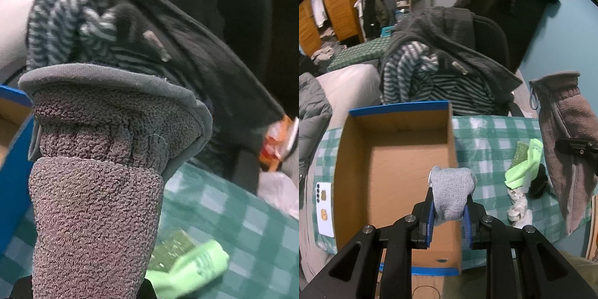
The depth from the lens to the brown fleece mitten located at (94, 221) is 2.7 in.
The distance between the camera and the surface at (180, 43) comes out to 16.1 in.
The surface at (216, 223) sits 12.9 in from the camera.
